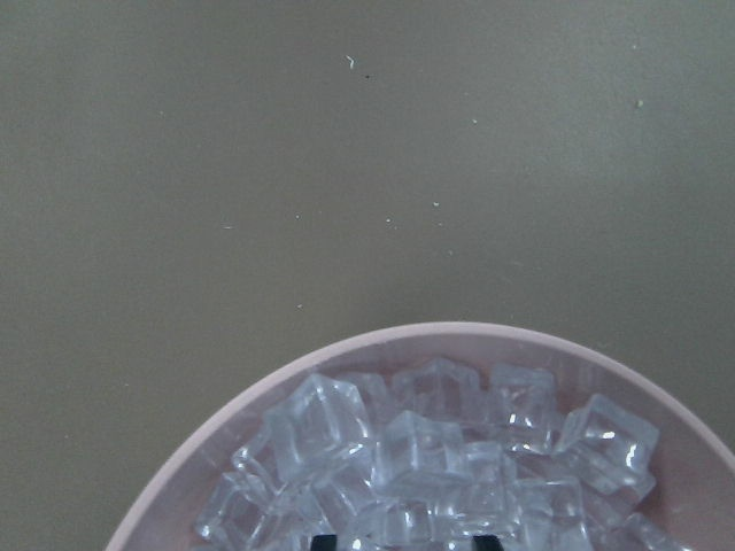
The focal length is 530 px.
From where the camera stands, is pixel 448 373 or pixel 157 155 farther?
pixel 157 155

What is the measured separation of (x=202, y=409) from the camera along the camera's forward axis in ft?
0.751

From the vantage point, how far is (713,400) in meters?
0.256

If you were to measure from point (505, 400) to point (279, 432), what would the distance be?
0.235 ft

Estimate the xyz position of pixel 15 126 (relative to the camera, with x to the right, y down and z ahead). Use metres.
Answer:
(-0.162, -0.070, 0.244)

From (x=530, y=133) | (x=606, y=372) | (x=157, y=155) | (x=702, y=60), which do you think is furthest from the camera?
(x=702, y=60)

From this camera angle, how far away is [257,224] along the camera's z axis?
24.8 cm

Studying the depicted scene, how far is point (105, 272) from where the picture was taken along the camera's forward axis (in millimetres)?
236

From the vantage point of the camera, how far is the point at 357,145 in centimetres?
26.2

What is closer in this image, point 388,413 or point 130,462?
point 388,413

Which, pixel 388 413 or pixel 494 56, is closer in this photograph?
pixel 388 413

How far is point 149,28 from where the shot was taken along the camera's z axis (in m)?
0.261

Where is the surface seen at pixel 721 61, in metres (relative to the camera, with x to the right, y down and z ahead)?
(0.197, -0.121, 0.296)

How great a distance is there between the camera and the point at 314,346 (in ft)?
0.786

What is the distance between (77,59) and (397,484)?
0.242 metres

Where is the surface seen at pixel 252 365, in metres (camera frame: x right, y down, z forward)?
(-0.051, 0.038, 0.235)

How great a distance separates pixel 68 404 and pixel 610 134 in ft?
0.945

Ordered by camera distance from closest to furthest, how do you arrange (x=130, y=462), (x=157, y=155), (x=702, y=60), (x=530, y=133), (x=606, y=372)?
(x=606, y=372)
(x=130, y=462)
(x=157, y=155)
(x=530, y=133)
(x=702, y=60)

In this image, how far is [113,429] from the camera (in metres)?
0.223

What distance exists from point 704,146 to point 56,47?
0.332 m

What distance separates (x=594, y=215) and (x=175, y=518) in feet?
0.748

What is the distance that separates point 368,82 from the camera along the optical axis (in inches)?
10.59

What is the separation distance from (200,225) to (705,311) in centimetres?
24.8
